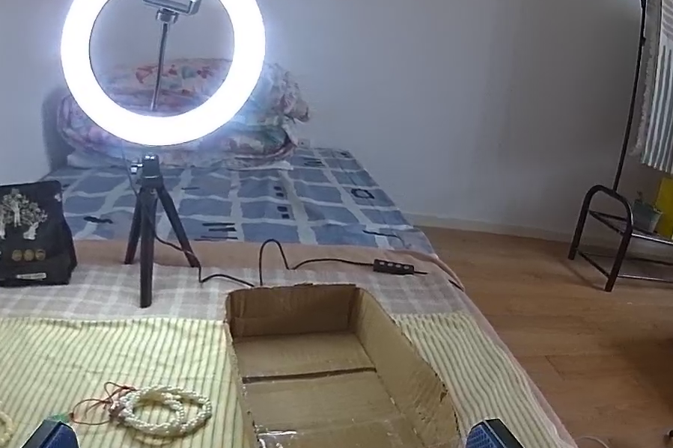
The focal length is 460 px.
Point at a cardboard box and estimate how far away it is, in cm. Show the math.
Pixel: (349, 414)
Opposite edges: (244, 406), (429, 365)
Apparent size = √((429 − 244)² + (406 − 365)²) = 189 px
Actual size ≈ 18.4 cm
Distance = focal length × actual size / apparent size = 460 × 18.4 / 189 = 44.8 cm
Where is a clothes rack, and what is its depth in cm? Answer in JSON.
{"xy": [620, 256], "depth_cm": 145.4}
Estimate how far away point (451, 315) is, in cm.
61.2
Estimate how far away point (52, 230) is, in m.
0.611
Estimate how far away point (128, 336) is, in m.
0.533
